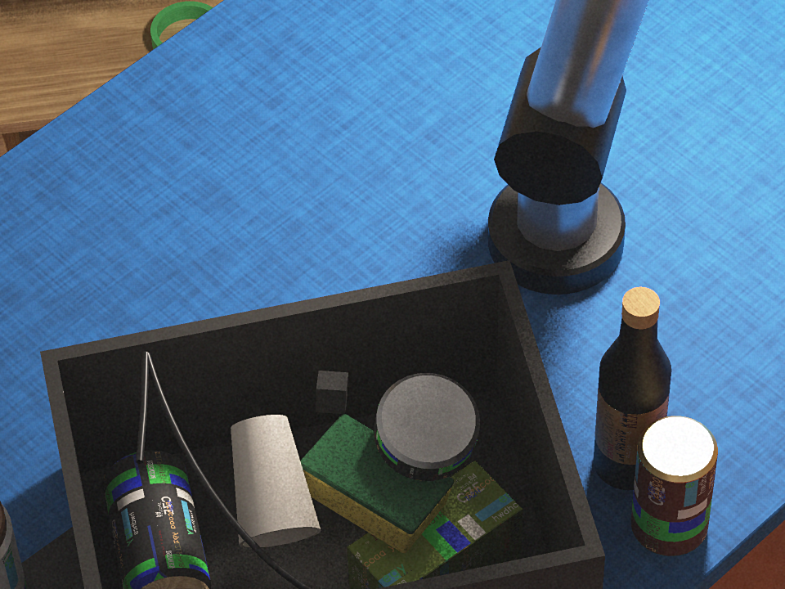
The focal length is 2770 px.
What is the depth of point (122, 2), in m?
3.486
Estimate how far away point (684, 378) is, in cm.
246.2
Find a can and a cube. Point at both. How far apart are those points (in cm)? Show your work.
Can: at (673, 485), depth: about 225.9 cm
Cube: at (331, 392), depth: about 228.3 cm
Gap in the image plane: about 29.0 cm
Depth gap = 228.3 - 225.9 = 2.4 cm
Straight-line distance = sqrt(gap in the image plane^2 + depth gap^2) = sqrt(29.0^2 + 2.4^2) = 29.1 cm
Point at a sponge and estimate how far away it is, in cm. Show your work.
Position in the image: (370, 486)
Opposite edges: (313, 445), (432, 519)
Size in the image = sqrt((432 - 313)^2 + (519 - 445)^2) = 140 px
Actual size: about 11.4 cm
Distance from the camera = focal length * actual size / size in the image = 2770 * 11.4 / 140 = 225.6 cm
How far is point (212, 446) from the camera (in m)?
2.424
